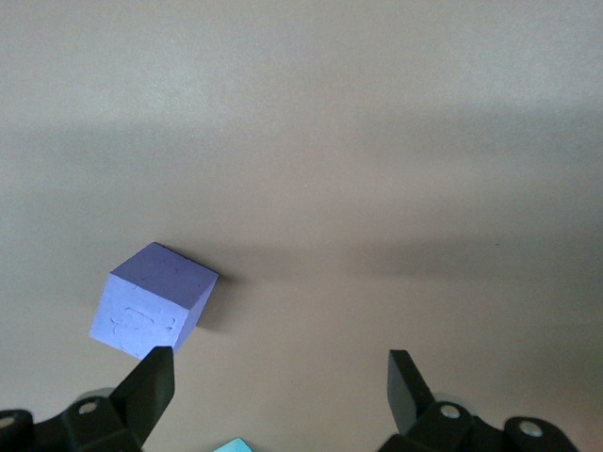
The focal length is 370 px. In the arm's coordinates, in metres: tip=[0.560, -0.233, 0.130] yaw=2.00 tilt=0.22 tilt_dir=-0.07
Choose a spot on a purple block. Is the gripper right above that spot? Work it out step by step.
Purple block: pixel (154, 299)
Spot straight below the gripper: (309, 260)
Error right in the picture ≈ -0.100 m
Error up in the picture ≈ -0.008 m
Picture right, in the arm's axes = (cos(yaw), sin(yaw)) = (cos(2.00), sin(2.00)) = (-0.416, 0.909)
Picture up, in the arm's axes = (-sin(yaw), cos(yaw)) = (-0.909, -0.416)
Move = error right * picture right + error up * picture up = -0.100 * (-0.416, 0.909) + (-0.008) * (-0.909, -0.416) = (0.049, -0.088) m
New position = tip + move = (0.560, -0.233) + (0.049, -0.088) = (0.609, -0.321) m
Distance to move = sqrt(0.049^2 + (-0.088)^2) = 0.101 m
Lined up (within 0.02 m)? 0.101 >= 0.02, so no
